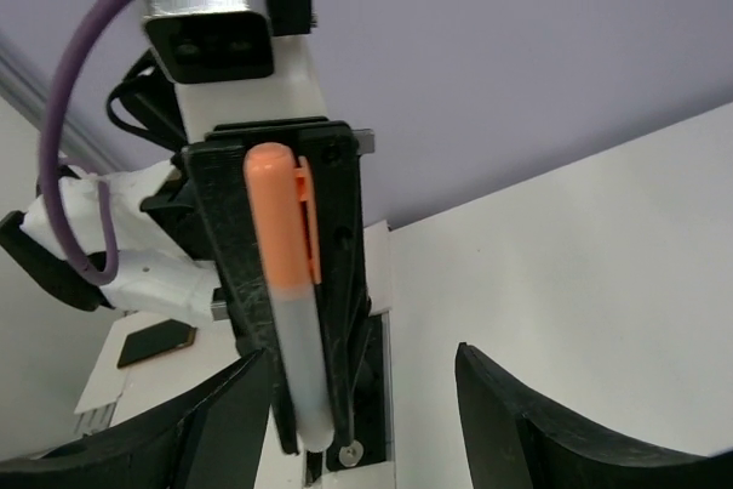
Prompt: tool tip to the orange marker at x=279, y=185, distance please
I need it in cm. Answer in JSON.
Response: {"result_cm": 5.7}

